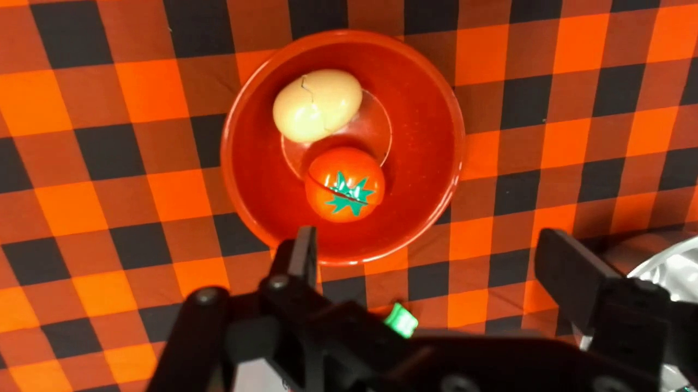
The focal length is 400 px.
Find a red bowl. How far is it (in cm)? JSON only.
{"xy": [420, 126], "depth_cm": 29.5}
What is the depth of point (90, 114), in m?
0.29
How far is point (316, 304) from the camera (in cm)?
10.6
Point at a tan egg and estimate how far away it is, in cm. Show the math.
Location: (318, 105)
Endpoints: (275, 125), (359, 83)
Size in pixels = sqrt((359 - 275)^2 + (125 - 83)^2) = 94 px
True size ≈ 6.4 cm
Distance from the camera = focal length * true size / size in pixels = 400 * 6.4 / 94 = 27.2 cm
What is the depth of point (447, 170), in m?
0.28
